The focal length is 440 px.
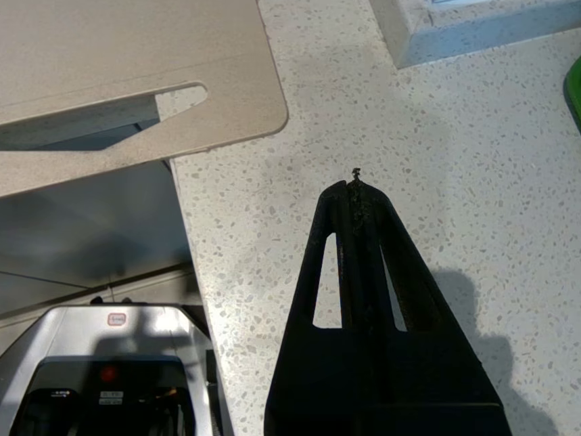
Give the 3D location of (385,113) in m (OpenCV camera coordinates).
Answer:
(0.068, -0.075, 0.310)

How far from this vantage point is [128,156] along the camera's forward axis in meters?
0.295

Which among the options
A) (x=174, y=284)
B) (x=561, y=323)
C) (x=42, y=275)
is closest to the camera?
(x=561, y=323)

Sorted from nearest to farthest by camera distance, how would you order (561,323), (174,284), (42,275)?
(561,323) < (42,275) < (174,284)

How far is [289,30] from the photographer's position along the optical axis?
0.321m

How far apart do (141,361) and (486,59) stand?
866 millimetres

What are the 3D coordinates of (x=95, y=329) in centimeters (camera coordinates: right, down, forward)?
(-41.1, 23.5, 94.3)

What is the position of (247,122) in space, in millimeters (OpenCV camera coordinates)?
(-29, -65, 300)

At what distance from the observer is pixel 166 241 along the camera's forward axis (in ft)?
2.692

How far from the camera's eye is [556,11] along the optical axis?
0.310 metres

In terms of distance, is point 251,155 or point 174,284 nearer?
point 251,155

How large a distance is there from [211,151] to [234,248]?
6.8 centimetres

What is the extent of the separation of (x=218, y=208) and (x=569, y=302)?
24.2 cm

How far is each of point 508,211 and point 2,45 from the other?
36.5 cm

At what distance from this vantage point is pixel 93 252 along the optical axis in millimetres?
766

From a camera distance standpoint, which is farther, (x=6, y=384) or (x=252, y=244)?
(x=6, y=384)

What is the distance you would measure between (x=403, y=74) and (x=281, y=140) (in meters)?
0.104

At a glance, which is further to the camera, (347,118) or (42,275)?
(42,275)

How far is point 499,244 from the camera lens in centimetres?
29.0

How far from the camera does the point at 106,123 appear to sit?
12.24 inches

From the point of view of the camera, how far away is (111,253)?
819 millimetres

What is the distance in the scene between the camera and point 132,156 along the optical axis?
295mm

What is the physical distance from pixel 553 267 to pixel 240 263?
0.211 meters
